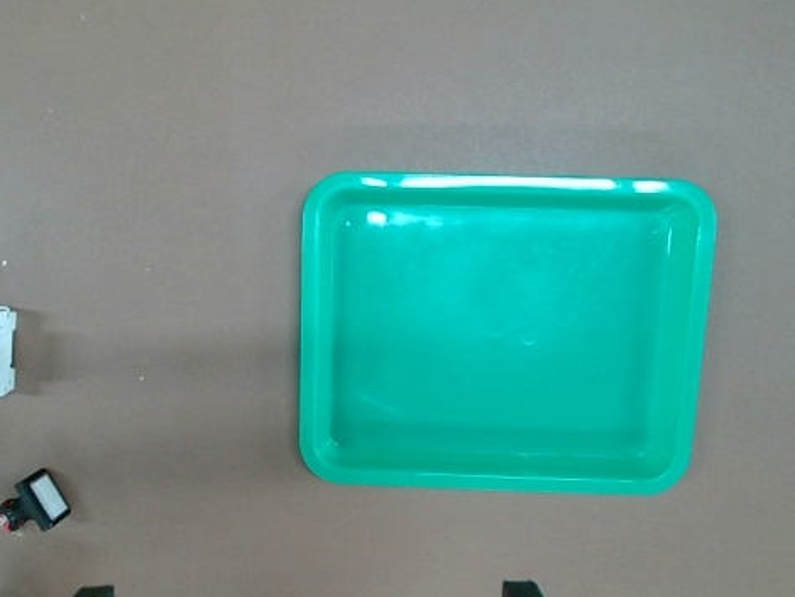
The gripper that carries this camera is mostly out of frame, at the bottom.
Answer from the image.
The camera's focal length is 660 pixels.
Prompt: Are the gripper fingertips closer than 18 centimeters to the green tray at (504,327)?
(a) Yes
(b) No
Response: b

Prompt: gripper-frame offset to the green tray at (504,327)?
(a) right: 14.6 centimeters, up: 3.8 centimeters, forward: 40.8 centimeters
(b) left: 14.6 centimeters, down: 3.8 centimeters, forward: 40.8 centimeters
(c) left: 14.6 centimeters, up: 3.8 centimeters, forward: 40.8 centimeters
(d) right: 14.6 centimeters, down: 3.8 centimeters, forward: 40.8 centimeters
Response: a

